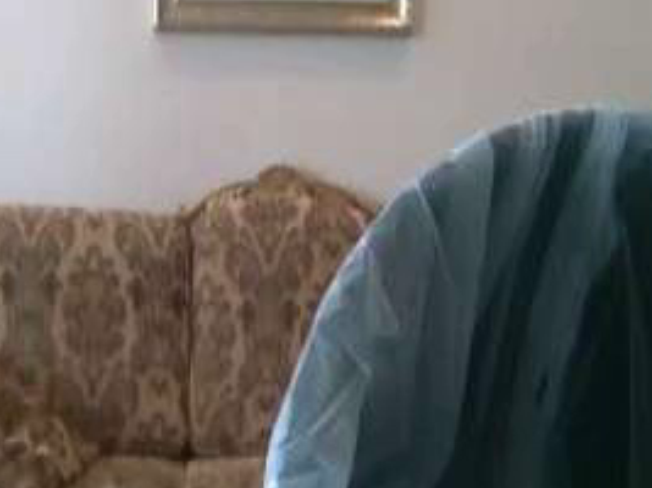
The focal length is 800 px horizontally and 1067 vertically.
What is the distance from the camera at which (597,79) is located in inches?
103.66

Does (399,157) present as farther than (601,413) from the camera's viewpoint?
Yes

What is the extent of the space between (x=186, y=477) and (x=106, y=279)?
1.548ft

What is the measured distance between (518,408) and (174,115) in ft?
7.559

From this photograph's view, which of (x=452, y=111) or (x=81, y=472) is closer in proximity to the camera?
(x=81, y=472)

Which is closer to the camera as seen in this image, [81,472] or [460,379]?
[460,379]

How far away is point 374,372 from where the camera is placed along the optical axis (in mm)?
235

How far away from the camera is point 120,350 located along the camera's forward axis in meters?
2.140

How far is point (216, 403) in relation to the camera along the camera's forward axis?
7.132ft

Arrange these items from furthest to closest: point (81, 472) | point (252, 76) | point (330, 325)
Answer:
point (252, 76) > point (81, 472) > point (330, 325)

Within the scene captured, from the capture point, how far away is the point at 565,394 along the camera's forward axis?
25.4 cm

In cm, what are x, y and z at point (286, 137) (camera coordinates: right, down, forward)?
(-13.4, -25.3, 251.6)

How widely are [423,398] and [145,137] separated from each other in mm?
2313

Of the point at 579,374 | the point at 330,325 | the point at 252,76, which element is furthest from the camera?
the point at 252,76

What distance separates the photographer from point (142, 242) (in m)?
2.190

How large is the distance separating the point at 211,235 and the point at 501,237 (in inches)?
80.20

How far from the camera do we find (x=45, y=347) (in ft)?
6.912

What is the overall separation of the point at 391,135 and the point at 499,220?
2328 millimetres

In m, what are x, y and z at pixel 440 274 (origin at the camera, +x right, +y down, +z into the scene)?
(0.033, 0.007, 0.242)

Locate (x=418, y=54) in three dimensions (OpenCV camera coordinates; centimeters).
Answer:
(27.9, -44.7, 255.8)

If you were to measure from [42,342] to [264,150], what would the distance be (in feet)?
2.713

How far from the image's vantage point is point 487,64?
2.586 meters

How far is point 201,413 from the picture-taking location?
216.8 cm
